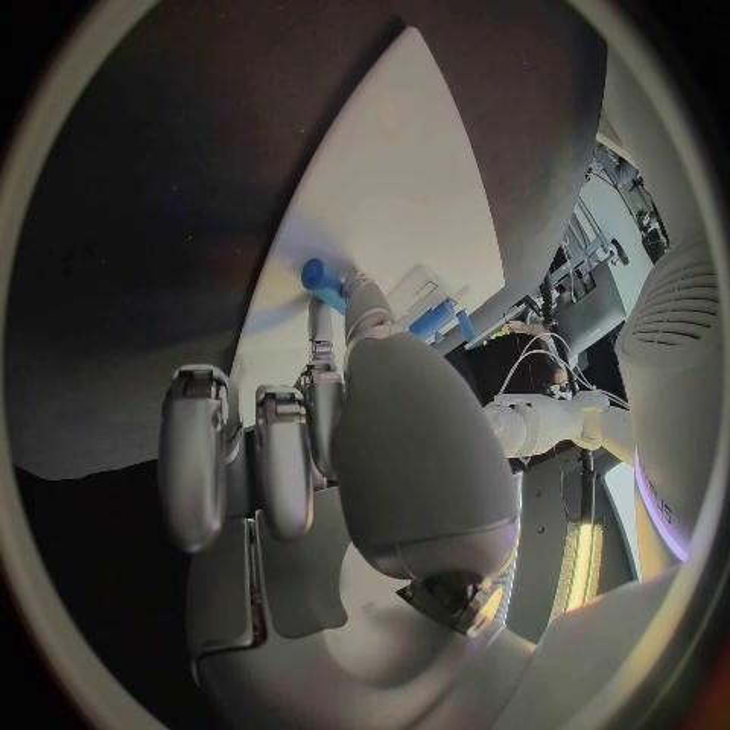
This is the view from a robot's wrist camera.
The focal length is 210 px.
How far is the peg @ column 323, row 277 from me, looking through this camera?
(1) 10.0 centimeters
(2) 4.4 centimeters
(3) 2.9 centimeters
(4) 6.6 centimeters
1

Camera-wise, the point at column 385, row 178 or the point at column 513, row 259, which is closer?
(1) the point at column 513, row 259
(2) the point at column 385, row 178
2

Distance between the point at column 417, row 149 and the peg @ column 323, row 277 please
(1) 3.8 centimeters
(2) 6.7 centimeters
2

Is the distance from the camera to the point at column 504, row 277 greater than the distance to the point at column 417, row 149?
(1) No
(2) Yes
2

